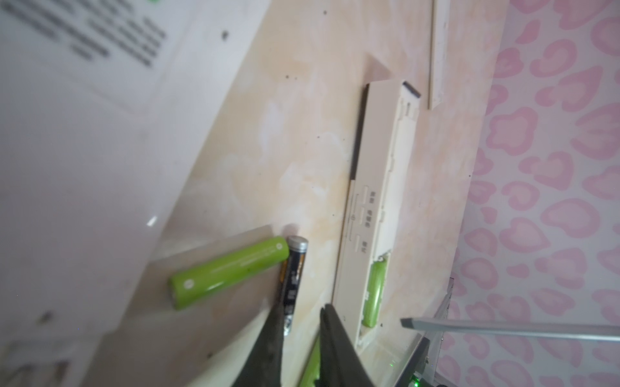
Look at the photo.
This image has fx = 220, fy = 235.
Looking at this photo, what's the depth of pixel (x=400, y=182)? 126 mm.
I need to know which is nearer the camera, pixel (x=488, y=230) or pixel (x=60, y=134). Pixel (x=60, y=134).
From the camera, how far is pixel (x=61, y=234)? 39 mm.
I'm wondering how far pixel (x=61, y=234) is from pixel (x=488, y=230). 676 mm.
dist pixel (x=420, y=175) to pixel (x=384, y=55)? 132 mm.
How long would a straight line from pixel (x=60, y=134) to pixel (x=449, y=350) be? 821 mm.
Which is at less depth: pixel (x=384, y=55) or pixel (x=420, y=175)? Pixel (x=384, y=55).
